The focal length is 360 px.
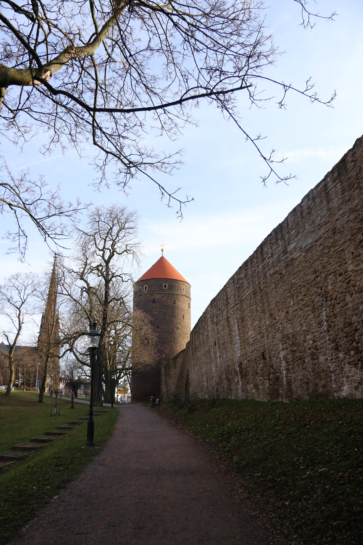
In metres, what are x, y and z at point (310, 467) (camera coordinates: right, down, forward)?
(1.51, 2.28, 4.26)

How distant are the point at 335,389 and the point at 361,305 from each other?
66.4 inches

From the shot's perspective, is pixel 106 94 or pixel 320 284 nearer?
pixel 106 94

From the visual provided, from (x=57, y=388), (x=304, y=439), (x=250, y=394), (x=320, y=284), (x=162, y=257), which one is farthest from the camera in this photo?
(x=162, y=257)

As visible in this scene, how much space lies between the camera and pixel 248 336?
1138cm

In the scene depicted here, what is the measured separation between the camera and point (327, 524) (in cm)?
320

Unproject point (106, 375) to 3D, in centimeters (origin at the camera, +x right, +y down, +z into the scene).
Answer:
(-544, 745, 2644)

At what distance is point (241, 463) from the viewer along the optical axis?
5652 mm

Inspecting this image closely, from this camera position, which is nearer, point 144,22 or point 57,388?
point 144,22

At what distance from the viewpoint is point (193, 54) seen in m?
3.96

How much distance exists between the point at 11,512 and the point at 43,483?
119 cm

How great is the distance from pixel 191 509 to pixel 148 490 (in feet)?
3.20

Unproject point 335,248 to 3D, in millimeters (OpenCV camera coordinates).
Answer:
(2775, -424, 6551)

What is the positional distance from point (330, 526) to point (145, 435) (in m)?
8.01

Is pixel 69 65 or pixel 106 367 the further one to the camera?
pixel 106 367

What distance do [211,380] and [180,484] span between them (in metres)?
11.4

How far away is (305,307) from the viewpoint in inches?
300

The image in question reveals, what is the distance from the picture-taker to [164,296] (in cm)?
3888

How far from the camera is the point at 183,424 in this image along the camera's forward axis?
1236 centimetres

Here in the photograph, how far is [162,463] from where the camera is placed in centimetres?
655

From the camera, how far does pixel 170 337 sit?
37.5m

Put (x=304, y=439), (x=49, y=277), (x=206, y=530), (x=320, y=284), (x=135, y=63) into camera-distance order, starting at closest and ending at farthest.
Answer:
(x=206, y=530), (x=135, y=63), (x=304, y=439), (x=320, y=284), (x=49, y=277)

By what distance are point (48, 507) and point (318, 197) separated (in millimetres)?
6712
